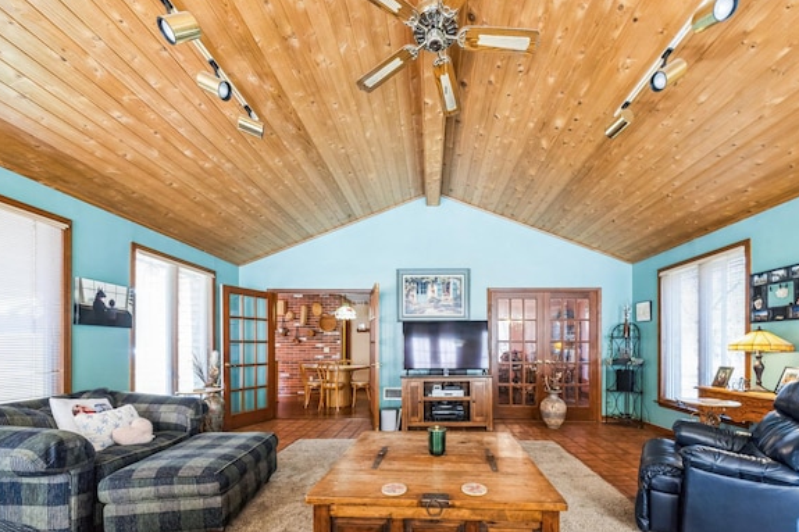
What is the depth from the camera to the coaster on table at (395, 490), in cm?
196.4
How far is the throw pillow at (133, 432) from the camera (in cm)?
291.4
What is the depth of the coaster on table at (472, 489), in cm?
198.8
